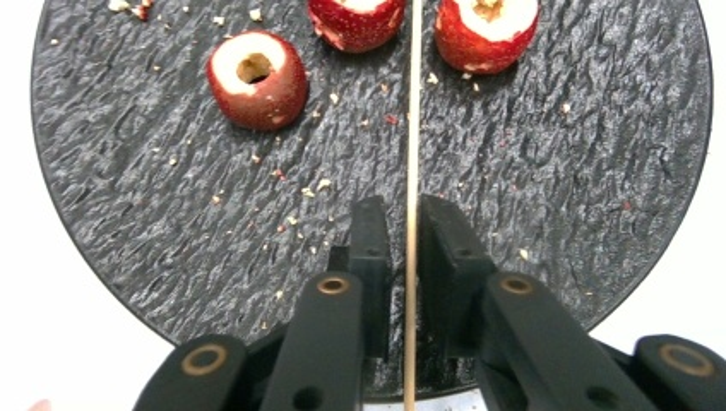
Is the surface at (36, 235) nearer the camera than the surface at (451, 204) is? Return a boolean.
false
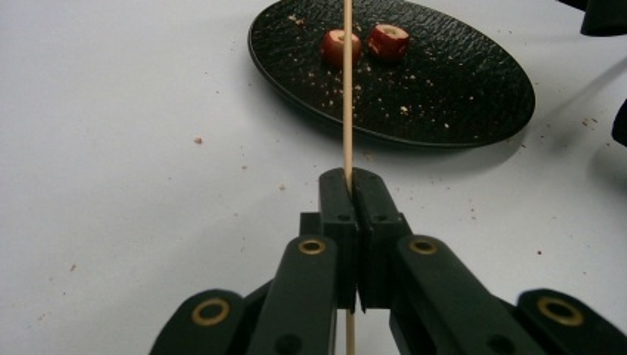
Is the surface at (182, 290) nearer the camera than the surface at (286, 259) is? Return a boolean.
false
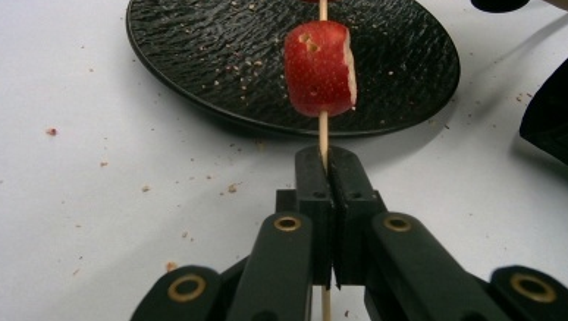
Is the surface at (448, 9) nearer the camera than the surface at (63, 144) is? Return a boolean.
false
